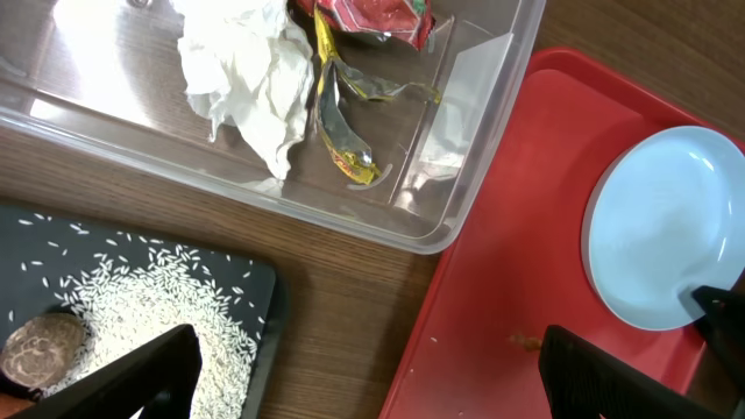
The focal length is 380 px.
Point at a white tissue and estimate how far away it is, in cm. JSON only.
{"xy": [245, 47], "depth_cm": 23.0}
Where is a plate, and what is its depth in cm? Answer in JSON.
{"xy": [664, 227], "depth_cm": 34.9}
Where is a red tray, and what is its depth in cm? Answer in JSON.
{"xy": [510, 289], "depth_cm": 32.7}
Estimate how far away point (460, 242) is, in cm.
31.0
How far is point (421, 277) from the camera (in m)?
0.309
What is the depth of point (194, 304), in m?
0.263
